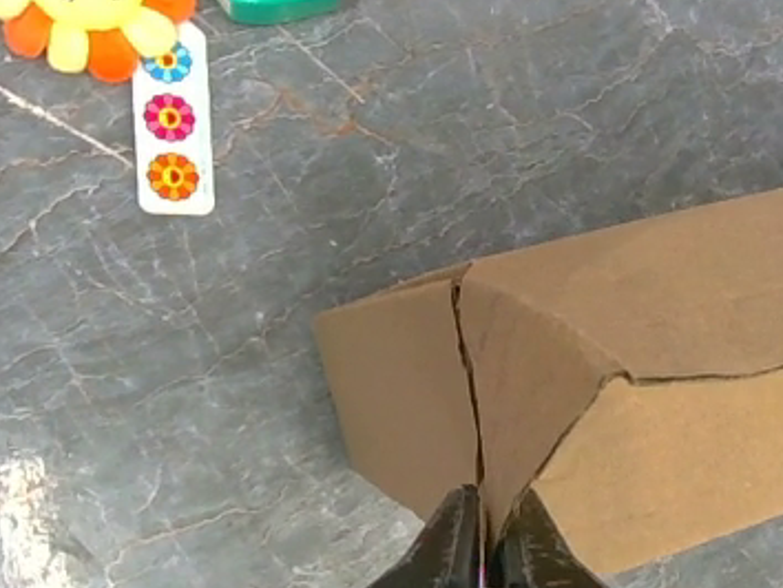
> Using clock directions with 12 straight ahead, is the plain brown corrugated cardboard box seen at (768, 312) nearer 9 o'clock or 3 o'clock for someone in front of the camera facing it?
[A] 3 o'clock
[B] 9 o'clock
B
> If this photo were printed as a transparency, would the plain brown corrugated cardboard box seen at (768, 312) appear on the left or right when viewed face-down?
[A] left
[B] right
A
